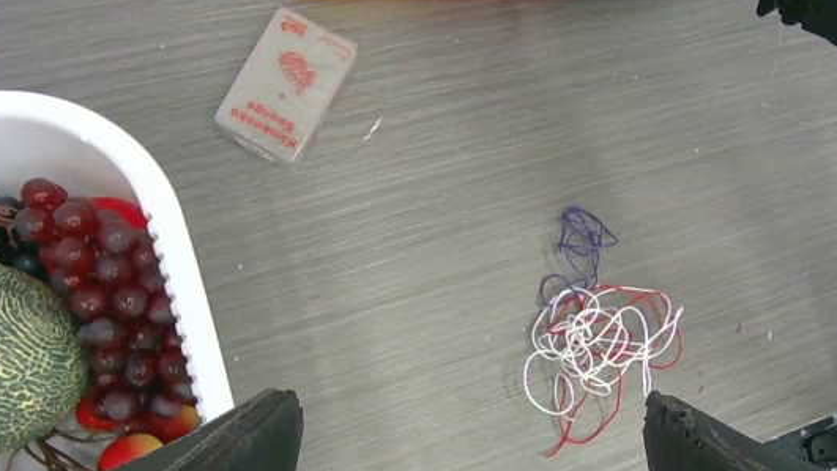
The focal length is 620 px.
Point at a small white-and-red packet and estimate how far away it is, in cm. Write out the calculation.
Location: (286, 87)
Edge pixels: (250, 151), (321, 27)
Size in pixels = sqrt((321 - 250)**2 + (151 - 27)**2) = 143 px
Physical size ~ 11.5 cm
Depth = focal length * physical size / size in pixels = 620 * 11.5 / 143 = 49.9 cm
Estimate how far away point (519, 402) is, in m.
0.539
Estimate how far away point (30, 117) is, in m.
0.336
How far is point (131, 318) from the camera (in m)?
0.386
